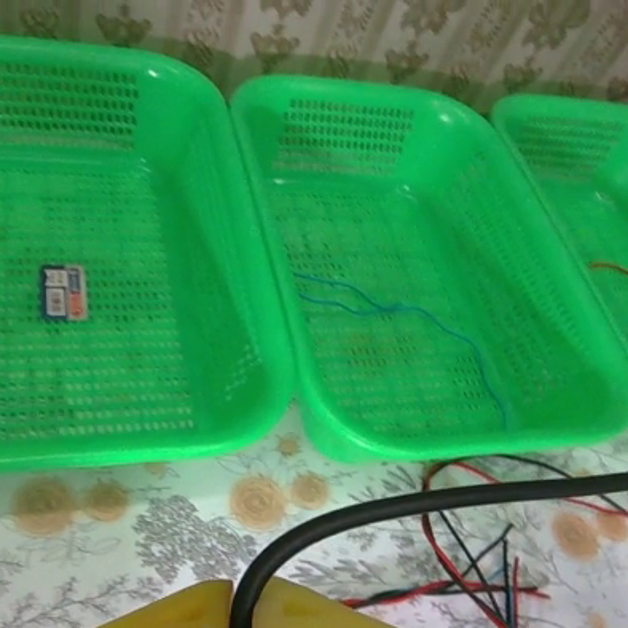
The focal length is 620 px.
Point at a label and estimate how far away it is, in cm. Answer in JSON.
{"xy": [62, 282], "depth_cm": 49.5}
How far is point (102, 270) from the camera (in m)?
0.51
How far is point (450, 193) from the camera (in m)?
0.62
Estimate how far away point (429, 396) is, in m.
0.52
